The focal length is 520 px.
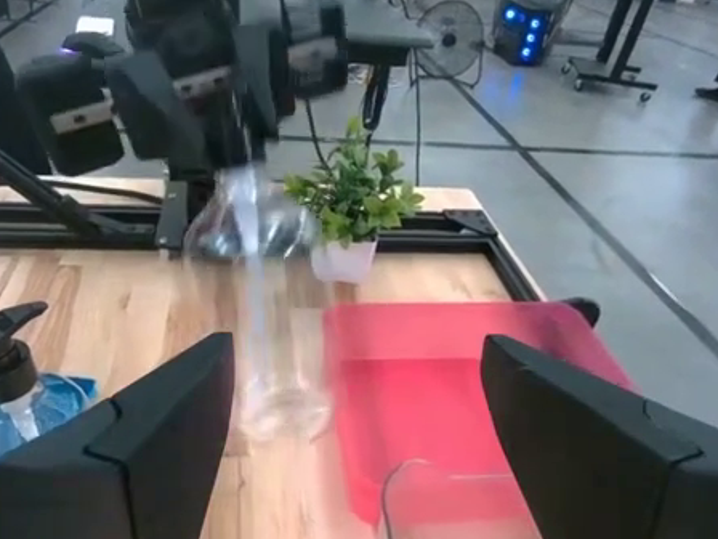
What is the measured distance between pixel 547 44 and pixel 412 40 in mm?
4437

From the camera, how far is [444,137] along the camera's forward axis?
343.7 centimetres

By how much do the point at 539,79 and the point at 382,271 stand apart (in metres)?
4.714

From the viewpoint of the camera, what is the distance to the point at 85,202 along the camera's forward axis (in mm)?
653

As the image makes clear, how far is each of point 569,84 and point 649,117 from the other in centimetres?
78.1

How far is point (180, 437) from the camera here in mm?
73

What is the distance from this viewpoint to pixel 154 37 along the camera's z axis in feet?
0.938

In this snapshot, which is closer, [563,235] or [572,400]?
[572,400]

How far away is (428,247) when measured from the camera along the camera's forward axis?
0.713 m

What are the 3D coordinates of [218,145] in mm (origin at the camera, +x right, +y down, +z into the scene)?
(-66, -58, 237)

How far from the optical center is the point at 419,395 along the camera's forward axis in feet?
1.678

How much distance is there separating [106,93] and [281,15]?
112 mm

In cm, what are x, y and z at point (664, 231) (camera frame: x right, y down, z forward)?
(155.5, -19.4, 281.7)

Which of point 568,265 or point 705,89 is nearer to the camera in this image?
point 568,265

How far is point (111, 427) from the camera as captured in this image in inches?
2.50

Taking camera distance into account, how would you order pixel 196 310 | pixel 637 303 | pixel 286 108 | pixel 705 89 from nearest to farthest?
1. pixel 286 108
2. pixel 196 310
3. pixel 637 303
4. pixel 705 89

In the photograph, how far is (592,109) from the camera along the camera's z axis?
14.051 ft

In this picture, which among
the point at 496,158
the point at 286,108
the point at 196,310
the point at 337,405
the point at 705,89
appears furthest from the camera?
the point at 705,89

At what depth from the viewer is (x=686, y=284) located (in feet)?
7.998

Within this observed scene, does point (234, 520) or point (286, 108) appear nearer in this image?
point (286, 108)

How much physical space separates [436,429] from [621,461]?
1.421ft

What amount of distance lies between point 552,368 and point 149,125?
0.243 metres

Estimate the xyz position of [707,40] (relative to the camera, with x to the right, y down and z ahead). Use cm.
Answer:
(353.7, -233.6, 562.4)
